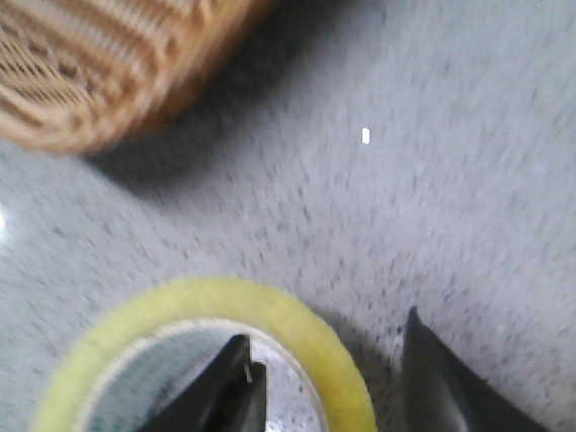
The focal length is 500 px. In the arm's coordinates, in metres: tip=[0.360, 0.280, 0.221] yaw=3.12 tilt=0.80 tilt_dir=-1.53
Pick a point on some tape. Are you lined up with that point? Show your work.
Tape: at (149, 348)
Spot straight below the gripper: (343, 392)
Offset right in the image ≈ -0.063 m
Offset up in the image ≈ 0.016 m
Image right, in the arm's axes = (cos(yaw), sin(yaw)) = (cos(3.12), sin(3.12)) = (-1.000, 0.022)
Image up, in the arm's axes = (-sin(yaw), cos(yaw)) = (-0.022, -1.000)
Move = offset right × image right + offset up × image up = -0.063 × (-1.000, 0.022) + 0.016 × (-0.022, -1.000) = (0.063, -0.017) m
New position = tip + move = (0.360, 0.280) + (0.063, -0.017) = (0.423, 0.263) m
Length of the move = √(0.063² + (-0.017)²) = 0.065 m
Lined up (within 0.02 m)? 0.065 ≥ 0.02, so no
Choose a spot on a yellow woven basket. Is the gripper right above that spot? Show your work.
Yellow woven basket: at (95, 71)
Spot straight below the gripper: (343, 392)
Offset right in the image ≈ -0.117 m
Offset up in the image ≈ 0.157 m
Image right, in the arm's axes = (cos(yaw), sin(yaw)) = (cos(3.12), sin(3.12)) = (-1.000, 0.022)
Image up, in the arm's axes = (-sin(yaw), cos(yaw)) = (-0.022, -1.000)
Move = offset right × image right + offset up × image up = -0.117 × (-1.000, 0.022) + 0.157 × (-0.022, -1.000) = (0.114, -0.160) m
New position = tip + move = (0.360, 0.280) + (0.114, -0.160) = (0.474, 0.120) m
Length of the move = √(0.114² + (-0.160)²) = 0.196 m
Lined up (within 0.02 m)? 0.196 ≥ 0.02, so no
